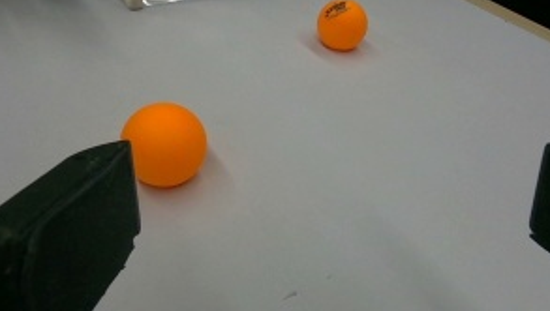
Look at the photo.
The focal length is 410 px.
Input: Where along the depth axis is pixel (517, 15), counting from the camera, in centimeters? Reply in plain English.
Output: Looking through the camera, pixel (517, 15) is about 45.9 cm away.
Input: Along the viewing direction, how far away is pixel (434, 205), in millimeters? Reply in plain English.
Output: Pixel (434, 205) appears at a camera distance of 216 mm.
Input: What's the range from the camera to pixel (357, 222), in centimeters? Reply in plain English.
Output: The z-distance from the camera to pixel (357, 222) is 20.3 cm.
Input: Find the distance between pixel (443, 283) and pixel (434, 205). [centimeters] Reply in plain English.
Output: The straight-line distance between pixel (443, 283) and pixel (434, 205) is 4.7 cm.
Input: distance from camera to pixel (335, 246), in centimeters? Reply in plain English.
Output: The depth of pixel (335, 246) is 19.2 cm.
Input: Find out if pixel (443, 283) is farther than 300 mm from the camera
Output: no
